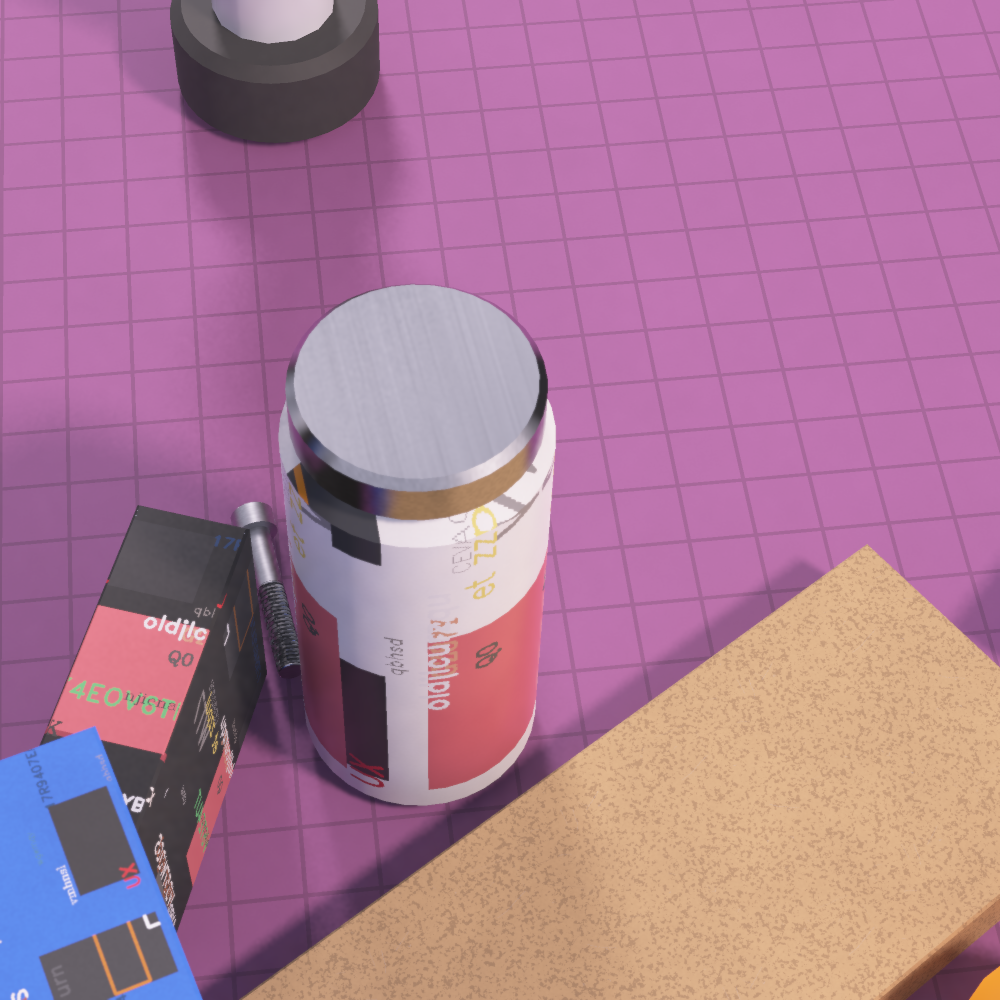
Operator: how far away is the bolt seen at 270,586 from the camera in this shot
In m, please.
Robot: 0.629 m
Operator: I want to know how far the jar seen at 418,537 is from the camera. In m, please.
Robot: 0.491 m
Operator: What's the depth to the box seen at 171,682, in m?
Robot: 0.536 m
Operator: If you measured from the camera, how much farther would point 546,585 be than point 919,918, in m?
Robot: 0.084 m
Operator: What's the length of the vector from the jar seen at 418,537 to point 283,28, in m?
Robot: 0.278 m
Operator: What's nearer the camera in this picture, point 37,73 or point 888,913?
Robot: point 888,913
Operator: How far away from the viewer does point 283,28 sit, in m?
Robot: 0.713 m
